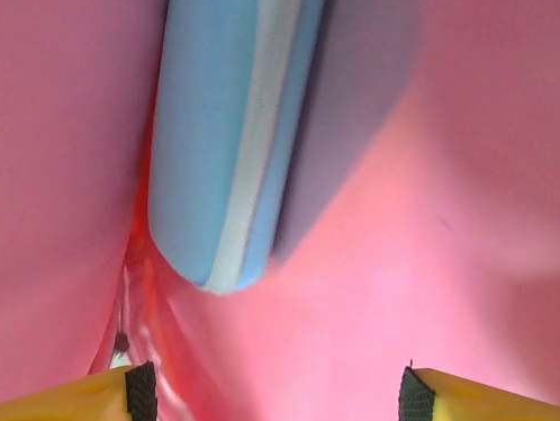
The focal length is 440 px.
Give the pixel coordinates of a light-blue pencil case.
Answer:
(235, 118)

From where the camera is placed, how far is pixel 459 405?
7.1 centimetres

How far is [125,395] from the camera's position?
0.250ft

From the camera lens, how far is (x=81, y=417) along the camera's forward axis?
6.7 cm

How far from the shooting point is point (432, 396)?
76 mm

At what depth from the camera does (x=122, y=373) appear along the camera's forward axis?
0.271 ft
